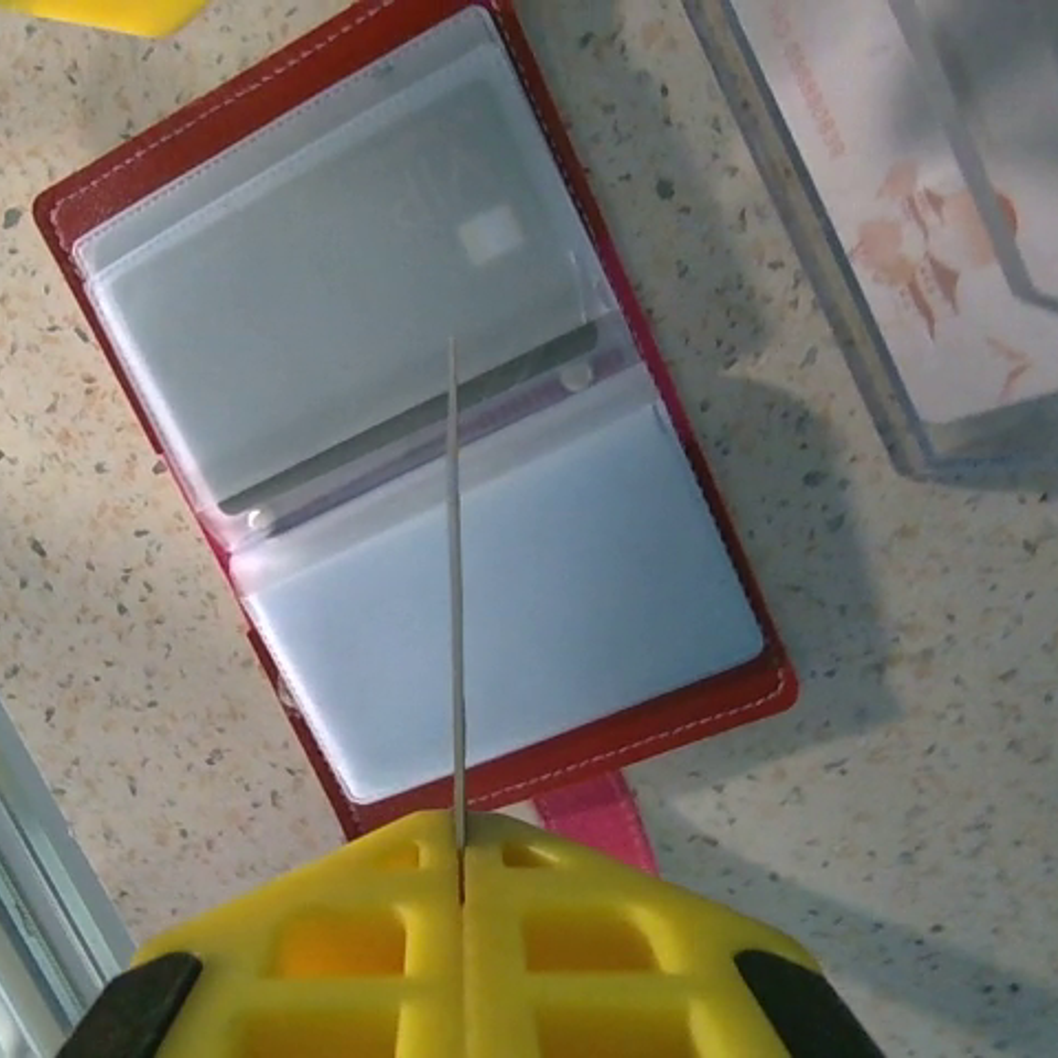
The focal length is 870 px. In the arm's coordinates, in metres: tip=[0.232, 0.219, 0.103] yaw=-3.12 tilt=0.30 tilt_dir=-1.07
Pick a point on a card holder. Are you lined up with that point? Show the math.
Card holder: at (580, 574)
Going straight down, the gripper lands at: (521, 629)
Error right in the picture: about 0.012 m
Error up in the picture: about 0.012 m
Picture right, in the arm's axes = (cos(yaw), sin(yaw)) = (cos(-3.12), sin(-3.12)) = (-1.000, -0.022)
Picture up, in the arm's axes = (-sin(yaw), cos(yaw)) = (0.022, -1.000)
Move = error right * picture right + error up * picture up = 0.012 * (-1.000, -0.022) + 0.012 * (0.022, -1.000) = (-0.012, -0.012) m
Target = tip + move = (0.232, 0.219) + (-0.012, -0.012) = (0.220, 0.207) m
Length of the move = sqrt((-0.012)^2 + (-0.012)^2) = 0.017 m
Lined up (within 0.02 m)? 0.017 < 0.02, so yes
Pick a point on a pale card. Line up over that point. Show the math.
Pale card: at (977, 199)
Going straight down, the gripper lands at: (521, 629)
Error right in the picture: about 0.072 m
Error up in the picture: about 0.076 m
Picture right, in the arm's axes = (cos(yaw), sin(yaw)) = (cos(-3.12), sin(-3.12)) = (-1.000, -0.022)
Picture up, in the arm's axes = (-sin(yaw), cos(yaw)) = (0.022, -1.000)
Move = error right * picture right + error up * picture up = 0.072 * (-1.000, -0.022) + 0.076 * (0.022, -1.000) = (-0.070, -0.078) m
Target = tip + move = (0.232, 0.219) + (-0.070, -0.078) = (0.162, 0.141) m
Length of the move = sqrt((-0.070)^2 + (-0.078)^2) = 0.105 m
Lined up before moving (within 0.02 m)? 0.105 >= 0.02, so no
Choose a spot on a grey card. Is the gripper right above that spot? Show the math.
Grey card: at (340, 289)
Going straight down, the gripper lands at: (521, 629)
Error right in the picture: about -0.035 m
Error up in the picture: about 0.068 m
Picture right, in the arm's axes = (cos(yaw), sin(yaw)) = (cos(-3.12), sin(-3.12)) = (-1.000, -0.022)
Picture up, in the arm's axes = (-sin(yaw), cos(yaw)) = (0.022, -1.000)
Move = error right * picture right + error up * picture up = -0.035 * (-1.000, -0.022) + 0.068 * (0.022, -1.000) = (0.036, -0.067) m
Target = tip + move = (0.232, 0.219) + (0.036, -0.067) = (0.268, 0.152) m
Length of the move = sqrt(0.036^2 + (-0.067)^2) = 0.076 m
Lined up (within 0.02 m)? 0.076 >= 0.02, so no
